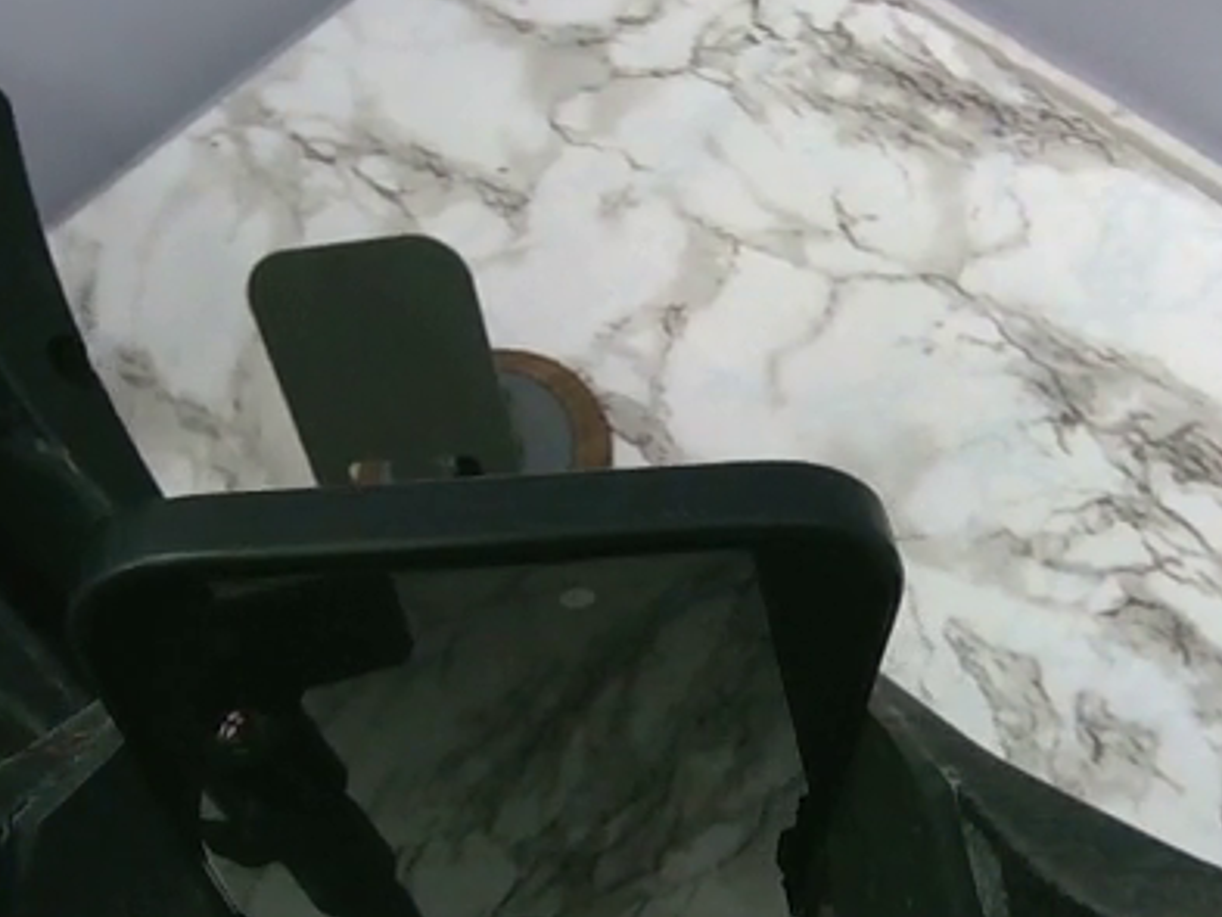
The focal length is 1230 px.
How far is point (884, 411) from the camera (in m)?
0.401
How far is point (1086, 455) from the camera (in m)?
0.376
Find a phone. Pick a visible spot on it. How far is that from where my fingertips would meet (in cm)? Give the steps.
Where the fingertips would meet: pixel (517, 684), depth ~ 14.9 cm
Phone: pixel (492, 741), depth ~ 11.4 cm
Ahead = object depth - fingertip depth = 11.4 - 14.9 = -3.5 cm
Right of the fingertips ~ -0.1 cm
Down from the fingertips ~ 0.1 cm
Distance = sqrt(ahead**2 + right**2 + down**2) = sqrt((-3.5)**2 + (-0.1)**2 + 0.1**2) = 3.5 cm
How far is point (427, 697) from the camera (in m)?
0.108
